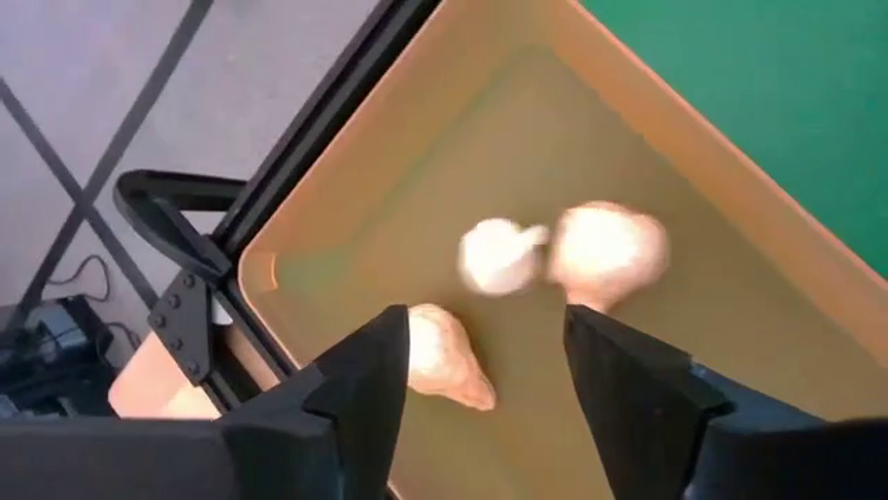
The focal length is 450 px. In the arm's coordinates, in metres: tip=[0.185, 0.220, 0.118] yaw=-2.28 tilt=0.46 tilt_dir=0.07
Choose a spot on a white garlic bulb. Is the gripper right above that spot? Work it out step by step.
White garlic bulb: at (497, 264)
Going straight down, the gripper lands at: (548, 285)
Offset right in the picture ≈ -0.020 m
Offset up in the picture ≈ 0.011 m
Picture right, in the arm's axes = (cos(yaw), sin(yaw)) = (cos(-2.28), sin(-2.28)) = (-0.651, -0.759)
Picture up, in the arm's axes = (-sin(yaw), cos(yaw)) = (0.759, -0.651)
Move = offset right · picture right + offset up · picture up = -0.020 · (-0.651, -0.759) + 0.011 · (0.759, -0.651) = (0.021, 0.008) m
New position = tip + move = (0.185, 0.220) + (0.021, 0.008) = (0.206, 0.228) m
Length of the move = √(0.021² + 0.008²) = 0.022 m
Lined up (within 0.02 m)? 0.022 ≥ 0.02, so no
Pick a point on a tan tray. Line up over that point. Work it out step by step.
Tan tray: at (516, 124)
Going straight down, the gripper lands at: (548, 285)
Offset right in the picture ≈ -0.015 m
Offset up in the picture ≈ 0.079 m
Picture right, in the arm's axes = (cos(yaw), sin(yaw)) = (cos(-2.28), sin(-2.28)) = (-0.651, -0.759)
Picture up, in the arm's axes = (-sin(yaw), cos(yaw)) = (0.759, -0.651)
Move = offset right · picture right + offset up · picture up = -0.015 · (-0.651, -0.759) + 0.079 · (0.759, -0.651) = (0.070, -0.040) m
New position = tip + move = (0.185, 0.220) + (0.070, -0.040) = (0.255, 0.180) m
Length of the move = √(0.070² + (-0.040)²) = 0.081 m
Lined up to begin with (within 0.02 m)? 0.081 ≥ 0.02, so no
